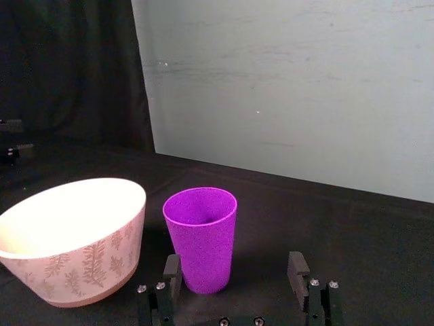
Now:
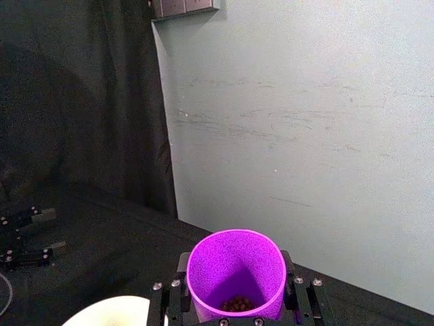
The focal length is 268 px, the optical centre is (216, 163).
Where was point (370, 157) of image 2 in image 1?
[351, 85]
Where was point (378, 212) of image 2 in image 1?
[361, 142]
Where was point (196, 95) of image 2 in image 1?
[174, 41]
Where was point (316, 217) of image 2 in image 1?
[300, 157]
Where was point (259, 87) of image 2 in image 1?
[238, 24]
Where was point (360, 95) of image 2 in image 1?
[340, 18]
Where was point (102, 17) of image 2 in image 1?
out of view
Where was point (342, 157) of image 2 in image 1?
[324, 88]
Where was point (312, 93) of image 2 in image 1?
[292, 23]
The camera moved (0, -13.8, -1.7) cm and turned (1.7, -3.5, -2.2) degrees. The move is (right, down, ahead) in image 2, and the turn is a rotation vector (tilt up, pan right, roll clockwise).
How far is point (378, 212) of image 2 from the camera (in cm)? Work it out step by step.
Match in image 1: (361, 142)
Lens distortion: small
Without the rotation = (361, 142) rotated by (-1.7, 3.5, 2.2) degrees = (383, 155)
Disparity in y = 155 − 212 = -57 px
Pixels from centre = 155 − 163 = -8 px
Depth = (focal length × move down − pixels from centre × move ahead) ÷ disparity = (268 × (-13.8) − (-8) × (-1.7)) ÷ (-57) = (-3698.4 − 13.6) ÷ (-57) = -3712 ÷ (-57) = 65.1 cm
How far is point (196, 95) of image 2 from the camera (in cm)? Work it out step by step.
Match in image 1: (174, 41)
Lens distortion: small
Without the rotation = (174, 41) rotated by (-1.7, 3.5, 2.2) degrees = (196, 50)
Disparity in y = 50 − 95 = -45 px
Pixels from centre = 50 − 163 = -113 px
Depth = (focal length × move down − pixels from centre × move ahead) ÷ disparity = (268 × (-13.8) − (-113) × (-1.7)) ÷ (-45) = (-3698.4 − 192.1) ÷ (-45) = -3890.5 ÷ (-45) = 86.5 cm
